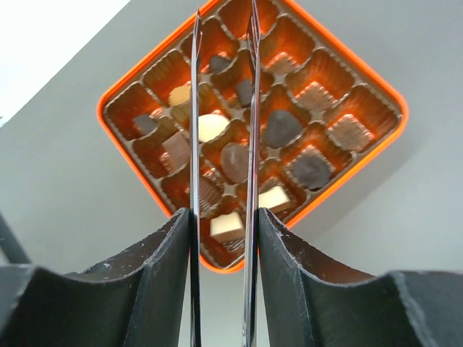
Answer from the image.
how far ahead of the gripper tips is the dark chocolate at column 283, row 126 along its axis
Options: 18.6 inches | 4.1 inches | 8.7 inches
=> 4.1 inches
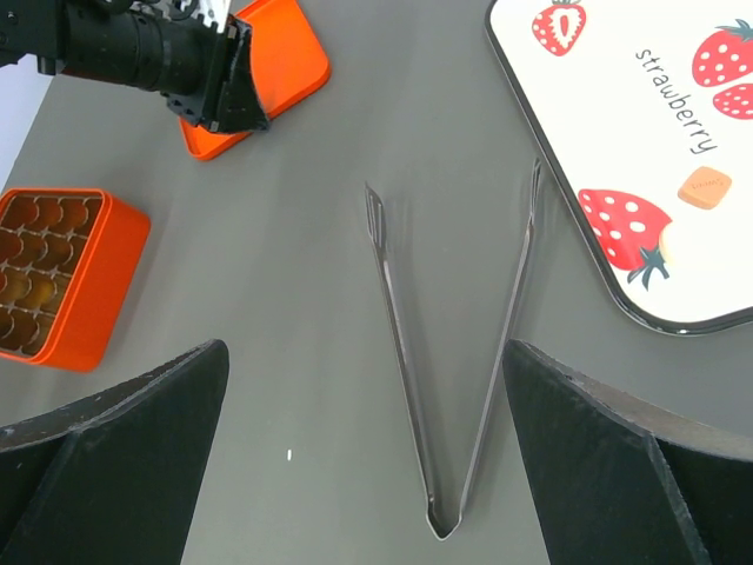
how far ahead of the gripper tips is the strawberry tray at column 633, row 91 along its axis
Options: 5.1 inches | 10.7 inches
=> 10.7 inches
